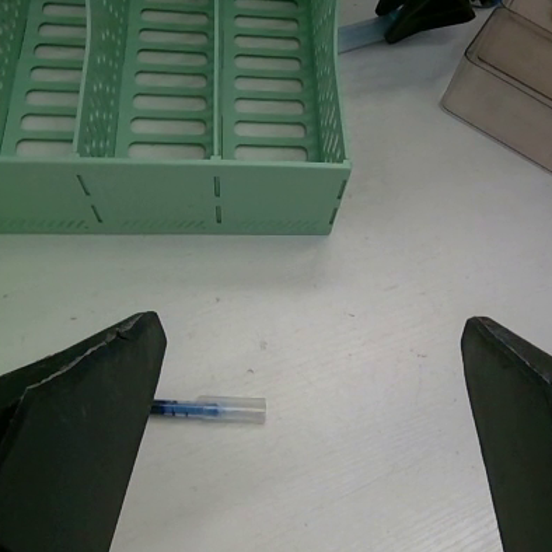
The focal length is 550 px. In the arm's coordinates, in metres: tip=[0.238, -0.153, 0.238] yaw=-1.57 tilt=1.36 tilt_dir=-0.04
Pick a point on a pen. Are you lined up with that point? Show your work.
Pen: pixel (212, 409)
Where the gripper would land if it went straight down: (260, 452)
Offset right in the image ≈ -0.033 m
Offset up in the image ≈ 0.025 m
Image right, in the arm's axes = (cos(yaw), sin(yaw)) = (cos(-1.57), sin(-1.57)) = (0.001, -1.000)
Image up, in the arm's axes = (-sin(yaw), cos(yaw)) = (1.000, 0.001)
Move = offset right · image right + offset up · image up = -0.033 · (0.001, -1.000) + 0.025 · (1.000, 0.001) = (0.025, 0.033) m
Target = tip + move = (0.238, -0.153) + (0.025, 0.033) = (0.263, -0.120) m
Distance to move = √(0.025² + 0.033²) = 0.041 m
Lined up (within 0.02 m)? 0.041 ≥ 0.02, so no
